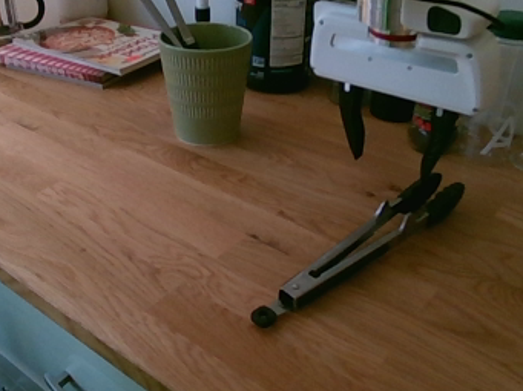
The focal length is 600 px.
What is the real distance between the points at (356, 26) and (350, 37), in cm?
1.7
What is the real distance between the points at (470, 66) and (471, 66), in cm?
0.2
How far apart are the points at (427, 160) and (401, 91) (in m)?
0.081
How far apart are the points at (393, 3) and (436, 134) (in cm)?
14.5
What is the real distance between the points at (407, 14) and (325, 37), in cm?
11.6
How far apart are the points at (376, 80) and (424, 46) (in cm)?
6.7
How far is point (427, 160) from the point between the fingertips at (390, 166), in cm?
5.7
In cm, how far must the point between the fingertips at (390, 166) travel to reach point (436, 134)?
8.4
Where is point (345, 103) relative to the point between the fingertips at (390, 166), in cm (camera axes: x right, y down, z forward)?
-5.3, -7.0, -1.1
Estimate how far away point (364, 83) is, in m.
0.641
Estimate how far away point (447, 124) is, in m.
0.618
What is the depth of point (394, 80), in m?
0.613
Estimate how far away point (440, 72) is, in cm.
57.5
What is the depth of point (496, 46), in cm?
55.5
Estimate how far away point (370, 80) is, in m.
0.633
